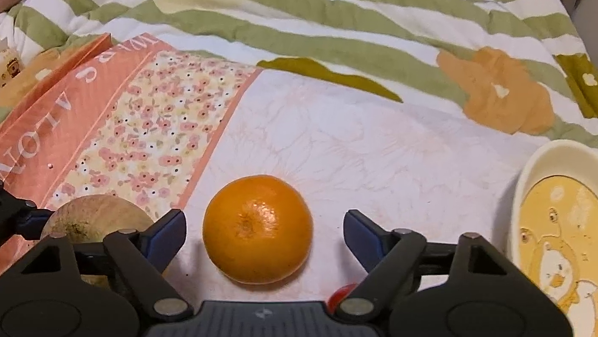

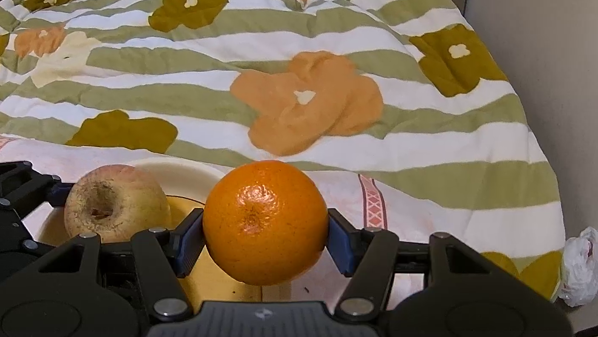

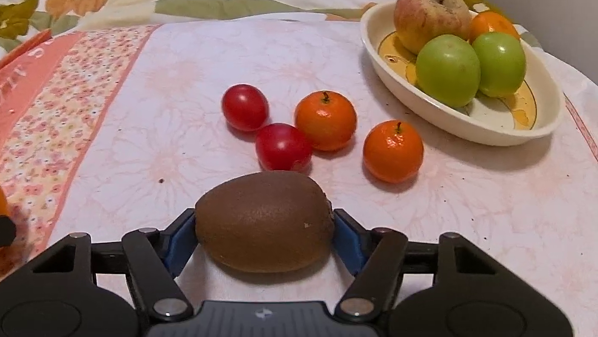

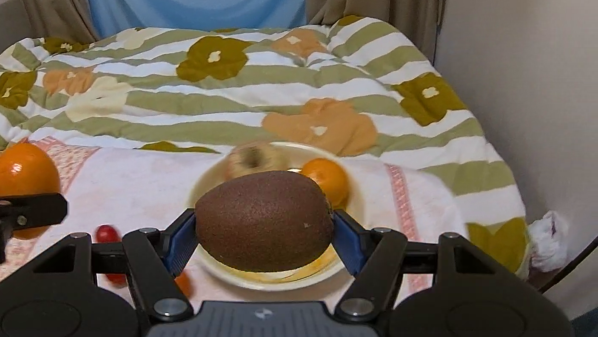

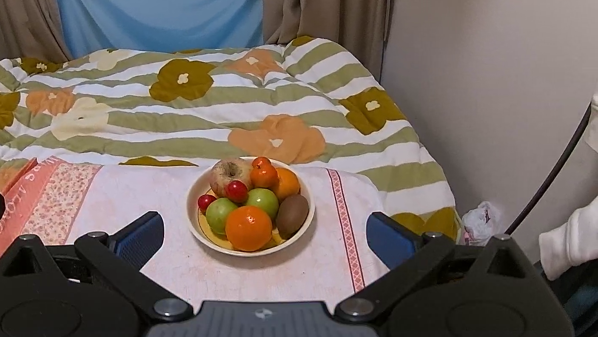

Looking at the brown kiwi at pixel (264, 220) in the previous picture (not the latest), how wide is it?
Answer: About 5.5 centimeters.
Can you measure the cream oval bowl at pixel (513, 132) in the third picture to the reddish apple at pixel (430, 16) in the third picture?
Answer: Around 11.3 centimeters, point to point.
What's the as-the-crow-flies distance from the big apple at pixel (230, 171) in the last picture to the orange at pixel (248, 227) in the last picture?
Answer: It's about 11.5 centimeters.
